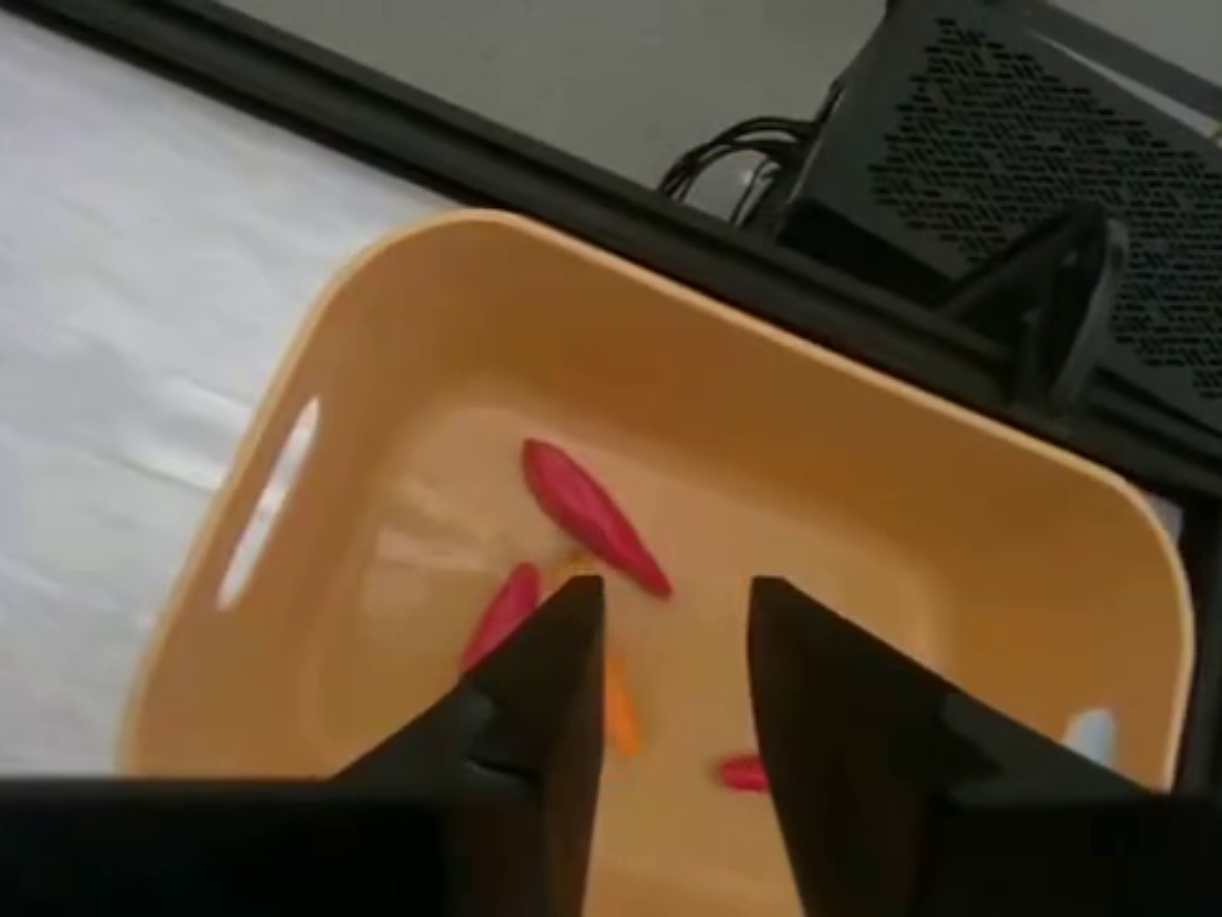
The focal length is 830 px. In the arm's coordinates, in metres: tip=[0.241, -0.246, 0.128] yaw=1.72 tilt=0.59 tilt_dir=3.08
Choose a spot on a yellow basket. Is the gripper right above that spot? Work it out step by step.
Yellow basket: at (372, 332)
Spot straight below the gripper: (579, 627)
Offset right in the picture: about -0.052 m
Offset up in the picture: about 0.061 m
Picture right, in the arm's axes = (cos(yaw), sin(yaw)) = (cos(1.72), sin(1.72)) = (-0.149, 0.989)
Picture up, in the arm's axes = (-sin(yaw), cos(yaw)) = (-0.989, -0.149)
Move = offset right * picture right + offset up * picture up = -0.052 * (-0.149, 0.989) + 0.061 * (-0.989, -0.149) = (-0.053, -0.061) m
Goal = tip + move = (0.241, -0.246) + (-0.053, -0.061) = (0.188, -0.307) m
Length of the move = sqrt((-0.053)^2 + (-0.061)^2) = 0.081 m
Lined up (within 0.02 m)? 0.081 >= 0.02, so no
